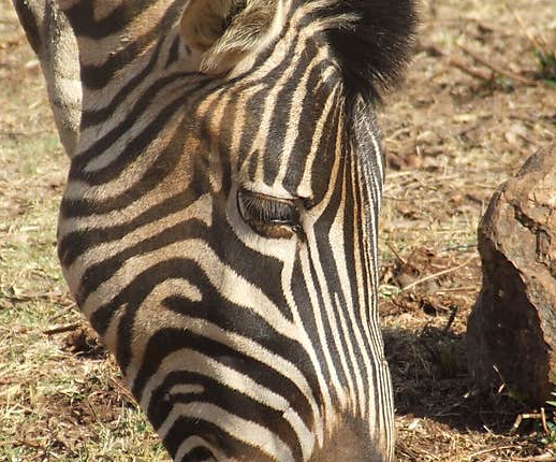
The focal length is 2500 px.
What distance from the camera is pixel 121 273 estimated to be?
6.87 metres

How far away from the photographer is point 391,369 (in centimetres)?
1046

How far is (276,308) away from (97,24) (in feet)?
3.82

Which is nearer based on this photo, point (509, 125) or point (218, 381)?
point (218, 381)

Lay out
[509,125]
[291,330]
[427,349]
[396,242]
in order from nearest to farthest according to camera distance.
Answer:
[291,330]
[427,349]
[396,242]
[509,125]

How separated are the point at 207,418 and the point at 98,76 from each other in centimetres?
111

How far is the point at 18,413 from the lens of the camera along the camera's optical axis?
33.4ft

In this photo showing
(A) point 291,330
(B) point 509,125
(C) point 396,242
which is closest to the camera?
(A) point 291,330

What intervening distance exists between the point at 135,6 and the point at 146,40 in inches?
3.9

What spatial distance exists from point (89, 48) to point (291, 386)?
1342 millimetres

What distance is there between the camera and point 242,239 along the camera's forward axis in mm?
6488

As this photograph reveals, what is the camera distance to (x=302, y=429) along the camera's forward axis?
6.46 meters

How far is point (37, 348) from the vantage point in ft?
36.5

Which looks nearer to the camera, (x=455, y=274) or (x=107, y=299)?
(x=107, y=299)

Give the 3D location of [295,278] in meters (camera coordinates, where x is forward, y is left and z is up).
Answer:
(6.45, -0.05, -0.12)

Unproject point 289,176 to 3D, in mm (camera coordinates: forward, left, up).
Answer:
(6418, -29, 139)

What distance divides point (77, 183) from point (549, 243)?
107 inches

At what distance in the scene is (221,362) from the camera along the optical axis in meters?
6.58

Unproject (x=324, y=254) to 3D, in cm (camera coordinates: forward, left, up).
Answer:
(650, -12, -6)

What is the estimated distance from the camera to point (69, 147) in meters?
10.9

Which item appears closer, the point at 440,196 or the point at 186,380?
the point at 186,380

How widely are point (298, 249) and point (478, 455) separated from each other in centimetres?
308

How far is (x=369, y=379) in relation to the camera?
6582mm
